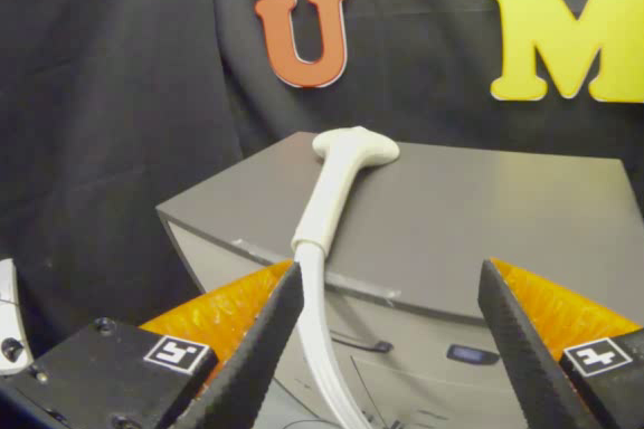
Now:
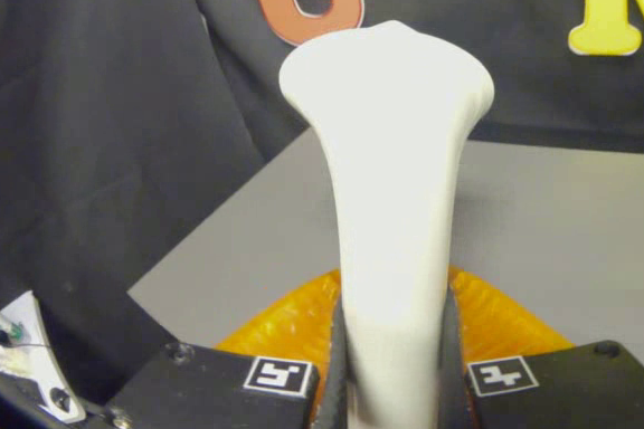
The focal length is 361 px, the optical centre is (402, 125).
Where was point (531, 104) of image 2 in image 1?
[462, 139]
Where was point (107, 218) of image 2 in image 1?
[106, 200]
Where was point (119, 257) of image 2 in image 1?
[105, 240]
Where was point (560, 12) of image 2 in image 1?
[486, 67]
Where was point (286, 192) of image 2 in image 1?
[275, 162]
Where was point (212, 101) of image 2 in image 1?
[214, 120]
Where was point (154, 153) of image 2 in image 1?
[159, 153]
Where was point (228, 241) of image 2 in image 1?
[232, 182]
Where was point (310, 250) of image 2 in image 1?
[286, 186]
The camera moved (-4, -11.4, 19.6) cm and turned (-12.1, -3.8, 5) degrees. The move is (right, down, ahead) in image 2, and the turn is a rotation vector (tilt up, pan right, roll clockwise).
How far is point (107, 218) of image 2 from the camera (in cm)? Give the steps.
Same point in image 1: (106, 200)
Lens distortion: too large to triangulate
Depth by eye ≈ 61.5 cm
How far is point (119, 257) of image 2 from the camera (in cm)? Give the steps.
Same point in image 1: (105, 240)
Lens distortion: too large to triangulate
Depth by eye ≈ 63.2 cm
